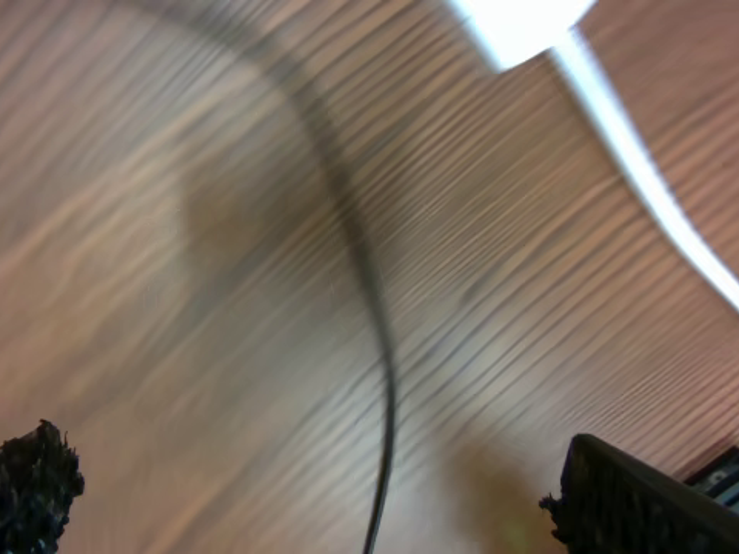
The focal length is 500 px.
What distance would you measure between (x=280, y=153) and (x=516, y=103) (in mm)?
119

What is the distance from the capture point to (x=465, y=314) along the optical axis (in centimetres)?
27.8

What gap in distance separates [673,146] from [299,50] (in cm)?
20.1

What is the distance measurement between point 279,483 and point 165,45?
0.778 ft

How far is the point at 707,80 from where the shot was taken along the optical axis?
27.0 centimetres

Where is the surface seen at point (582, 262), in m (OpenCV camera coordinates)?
(0.116, -0.008, 0.284)

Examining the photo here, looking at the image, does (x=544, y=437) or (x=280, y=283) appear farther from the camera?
(x=544, y=437)

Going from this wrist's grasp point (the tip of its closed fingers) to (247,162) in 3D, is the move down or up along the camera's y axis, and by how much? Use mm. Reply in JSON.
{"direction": "up", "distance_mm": 89}

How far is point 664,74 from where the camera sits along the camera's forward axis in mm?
264

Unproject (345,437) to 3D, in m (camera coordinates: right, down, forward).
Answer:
(-0.014, 0.091, 0.284)

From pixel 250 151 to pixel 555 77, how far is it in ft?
0.505

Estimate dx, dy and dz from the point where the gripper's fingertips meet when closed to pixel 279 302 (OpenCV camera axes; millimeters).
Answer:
(-38, -21, 162)

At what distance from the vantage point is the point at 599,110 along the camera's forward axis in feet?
0.852

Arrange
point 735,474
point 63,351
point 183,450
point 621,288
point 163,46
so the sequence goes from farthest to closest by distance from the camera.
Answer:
point 735,474 → point 621,288 → point 183,450 → point 63,351 → point 163,46

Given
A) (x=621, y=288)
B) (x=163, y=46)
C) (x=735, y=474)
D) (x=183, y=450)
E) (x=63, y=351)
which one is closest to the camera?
(x=163, y=46)

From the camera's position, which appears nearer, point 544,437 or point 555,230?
point 555,230

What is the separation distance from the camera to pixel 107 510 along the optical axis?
26.8 centimetres

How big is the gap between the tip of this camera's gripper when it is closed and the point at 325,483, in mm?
214

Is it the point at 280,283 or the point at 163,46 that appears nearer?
the point at 163,46

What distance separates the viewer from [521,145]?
0.259 m

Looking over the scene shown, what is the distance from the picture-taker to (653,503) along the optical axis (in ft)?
0.242

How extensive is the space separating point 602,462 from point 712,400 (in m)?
0.298

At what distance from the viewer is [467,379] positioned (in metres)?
0.289

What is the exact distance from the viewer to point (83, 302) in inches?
9.32

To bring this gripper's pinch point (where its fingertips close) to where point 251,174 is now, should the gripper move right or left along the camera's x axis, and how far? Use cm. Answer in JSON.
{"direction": "left", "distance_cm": 4.8}

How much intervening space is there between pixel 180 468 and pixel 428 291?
169 millimetres

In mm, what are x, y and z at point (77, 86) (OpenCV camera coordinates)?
(-131, -86, 212)
